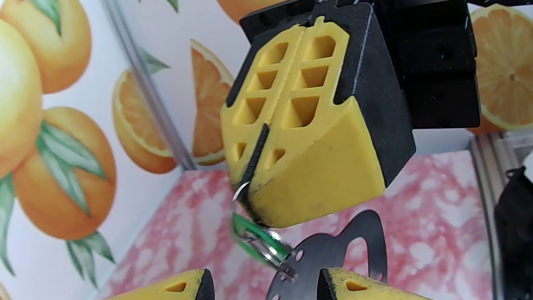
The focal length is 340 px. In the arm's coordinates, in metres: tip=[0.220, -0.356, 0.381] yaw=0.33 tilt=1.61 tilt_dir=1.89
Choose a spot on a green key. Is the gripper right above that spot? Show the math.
Green key: at (251, 232)
Going straight down, the gripper lands: below the image
Offset right in the image ≈ 0.005 m
Offset up in the image ≈ 0.007 m
Image right, in the arm's axes = (cos(yaw), sin(yaw)) = (cos(0.33), sin(0.33)) = (0.946, 0.324)
Image up, in the arm's axes = (-sin(yaw), cos(yaw)) = (-0.324, 0.946)
Move = offset right * image right + offset up * image up = 0.005 * (0.946, 0.324) + 0.007 * (-0.324, 0.946) = (0.002, 0.008) m
Target = tip + move = (0.220, -0.356) + (0.002, 0.008) = (0.222, -0.348) m
Distance to move = sqrt(0.002^2 + 0.008^2) = 0.008 m
Lined up (within 0.02 m)? 0.008 < 0.02, so yes
